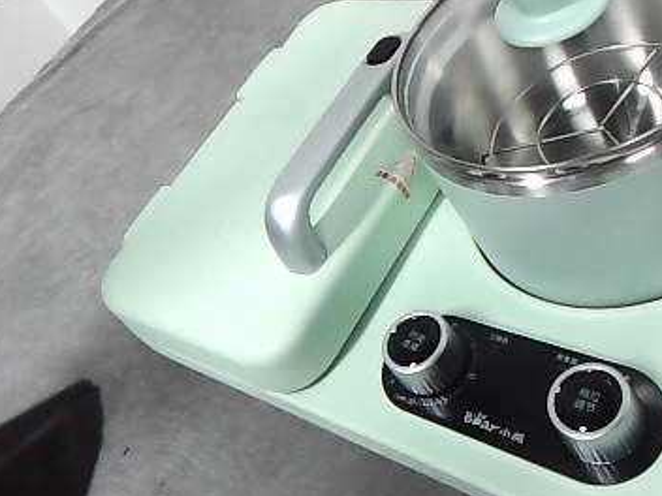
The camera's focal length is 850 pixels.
Suppose the wrist-camera picture is spun 180 degrees. Of the steamer or the lid, which ends up closer to the image's bottom? Answer: the lid
If the goal is to get the lid farther from the photo's vertical midline, should I tap its right or left side? Answer: left
